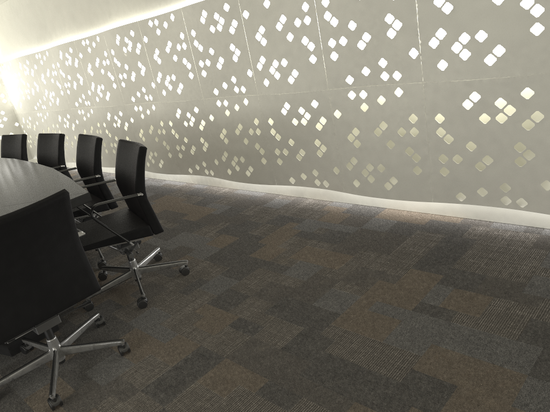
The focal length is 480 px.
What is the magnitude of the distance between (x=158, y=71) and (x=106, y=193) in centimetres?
138

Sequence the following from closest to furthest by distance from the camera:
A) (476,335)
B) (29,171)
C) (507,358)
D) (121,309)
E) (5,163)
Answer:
1. (507,358)
2. (476,335)
3. (121,309)
4. (29,171)
5. (5,163)

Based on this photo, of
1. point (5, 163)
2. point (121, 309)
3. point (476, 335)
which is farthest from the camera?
point (5, 163)

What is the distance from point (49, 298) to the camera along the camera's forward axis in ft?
5.88

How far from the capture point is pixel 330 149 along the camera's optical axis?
9.71 feet

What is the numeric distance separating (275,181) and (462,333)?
6.33 ft

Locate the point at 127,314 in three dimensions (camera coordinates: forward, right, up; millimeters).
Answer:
(2339, -724, -534)

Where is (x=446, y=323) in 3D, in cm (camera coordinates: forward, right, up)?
(180, 65, -45)

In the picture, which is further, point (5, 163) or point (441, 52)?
point (5, 163)

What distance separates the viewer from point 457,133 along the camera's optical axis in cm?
236

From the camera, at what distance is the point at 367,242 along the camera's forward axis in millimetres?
2547

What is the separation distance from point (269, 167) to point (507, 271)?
180cm

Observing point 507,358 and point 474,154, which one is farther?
point 474,154

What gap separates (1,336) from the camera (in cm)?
169

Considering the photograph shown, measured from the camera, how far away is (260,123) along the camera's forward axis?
3.30 m

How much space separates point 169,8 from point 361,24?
173 cm

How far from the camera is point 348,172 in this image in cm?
292

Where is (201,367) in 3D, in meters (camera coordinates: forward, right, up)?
(1.84, -0.28, -0.63)

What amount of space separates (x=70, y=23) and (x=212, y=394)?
14.0ft

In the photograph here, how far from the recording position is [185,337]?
6.74 feet

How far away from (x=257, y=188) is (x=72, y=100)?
2.73 m

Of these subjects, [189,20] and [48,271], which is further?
[189,20]

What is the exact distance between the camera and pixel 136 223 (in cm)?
242
